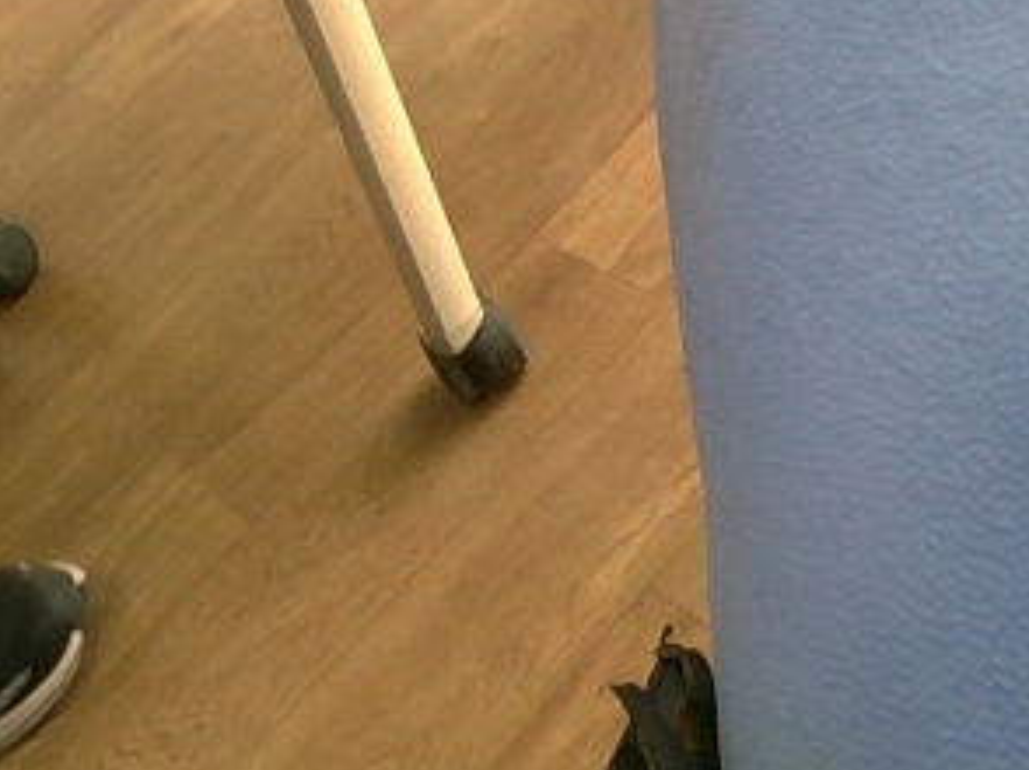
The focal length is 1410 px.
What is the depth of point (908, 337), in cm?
6.7
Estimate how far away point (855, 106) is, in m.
0.068
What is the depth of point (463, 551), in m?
0.723
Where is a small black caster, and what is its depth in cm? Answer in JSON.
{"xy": [484, 369], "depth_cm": 74.5}
